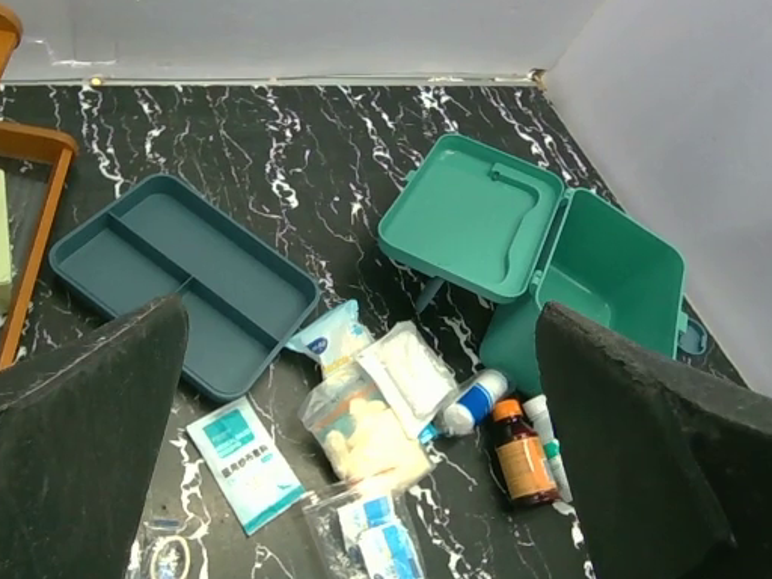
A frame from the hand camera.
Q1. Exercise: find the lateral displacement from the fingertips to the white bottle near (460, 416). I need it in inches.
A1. right 3.6 inches

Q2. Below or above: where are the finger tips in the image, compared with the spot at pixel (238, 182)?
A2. below

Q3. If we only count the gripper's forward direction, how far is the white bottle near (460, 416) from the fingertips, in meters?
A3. 0.147 meters

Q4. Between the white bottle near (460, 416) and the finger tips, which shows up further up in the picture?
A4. the finger tips

